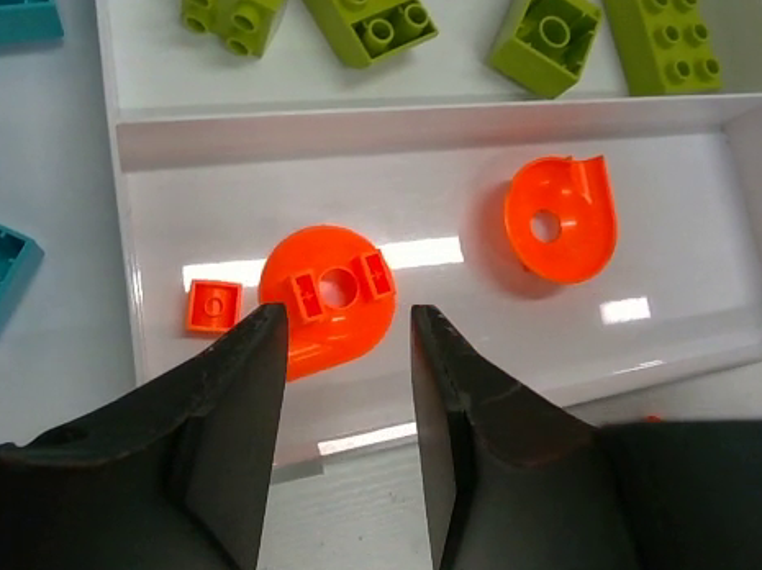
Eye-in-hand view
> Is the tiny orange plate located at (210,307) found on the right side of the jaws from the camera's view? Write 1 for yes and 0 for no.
0
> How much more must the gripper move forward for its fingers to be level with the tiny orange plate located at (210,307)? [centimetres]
3.1 cm forward.
